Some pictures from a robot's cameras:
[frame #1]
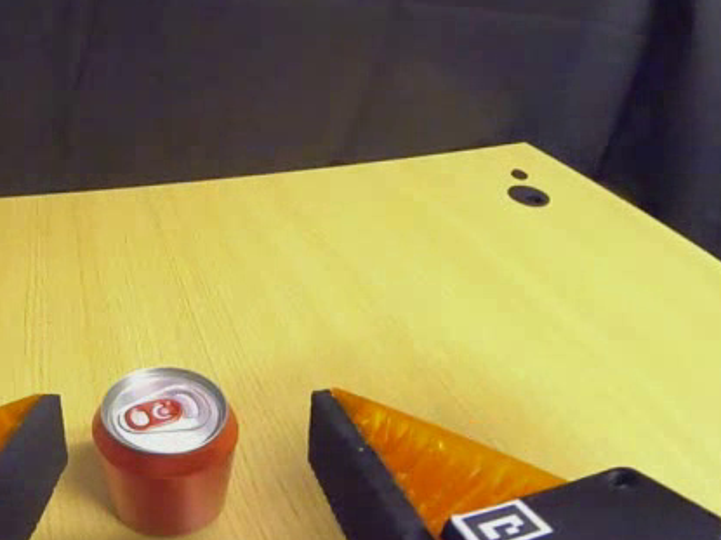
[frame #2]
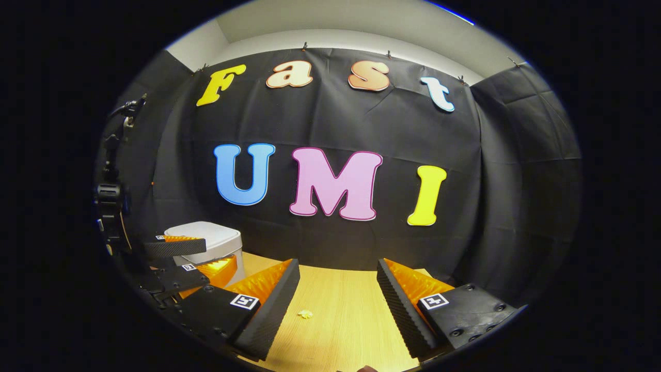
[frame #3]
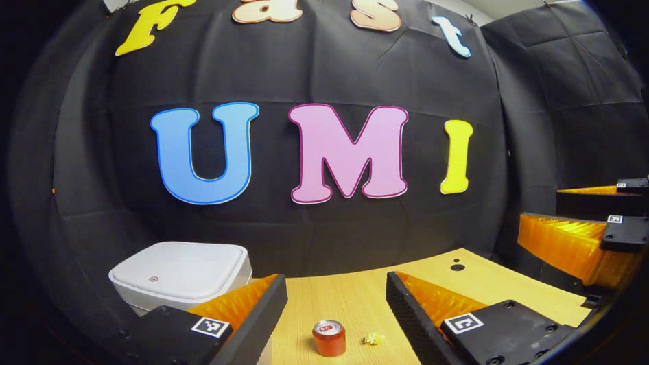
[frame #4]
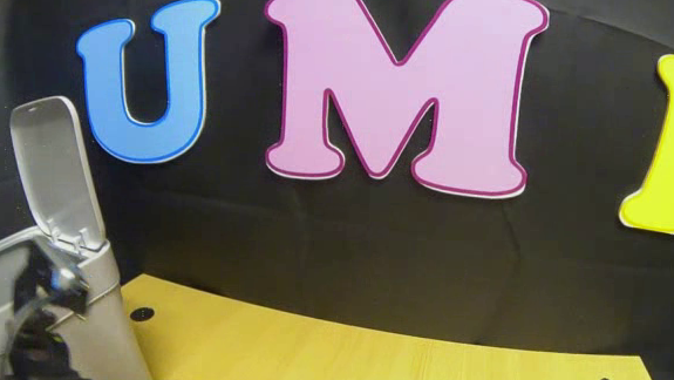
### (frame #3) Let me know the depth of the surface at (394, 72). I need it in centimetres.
59.3

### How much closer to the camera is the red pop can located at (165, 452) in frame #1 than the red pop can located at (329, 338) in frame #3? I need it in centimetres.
9.8

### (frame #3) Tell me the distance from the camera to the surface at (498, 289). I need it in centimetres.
43.2

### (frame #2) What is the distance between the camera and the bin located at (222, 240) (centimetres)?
32.9

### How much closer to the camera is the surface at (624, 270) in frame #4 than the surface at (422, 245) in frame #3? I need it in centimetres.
30.5

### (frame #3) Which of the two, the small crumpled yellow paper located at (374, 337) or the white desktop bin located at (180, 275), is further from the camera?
small crumpled yellow paper

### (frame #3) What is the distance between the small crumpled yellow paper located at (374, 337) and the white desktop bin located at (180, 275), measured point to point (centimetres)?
41.1

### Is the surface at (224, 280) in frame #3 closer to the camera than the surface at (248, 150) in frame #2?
Yep.

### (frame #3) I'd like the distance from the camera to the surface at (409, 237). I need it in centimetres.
71.4

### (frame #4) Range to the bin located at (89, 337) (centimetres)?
29.9

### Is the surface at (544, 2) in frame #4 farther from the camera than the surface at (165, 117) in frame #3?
Nope.

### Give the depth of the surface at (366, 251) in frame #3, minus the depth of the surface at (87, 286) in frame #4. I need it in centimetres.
40.6

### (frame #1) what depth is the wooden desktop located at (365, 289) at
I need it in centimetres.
50.1

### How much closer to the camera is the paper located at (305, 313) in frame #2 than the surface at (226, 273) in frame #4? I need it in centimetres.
26.3

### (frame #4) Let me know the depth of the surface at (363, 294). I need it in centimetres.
57.5

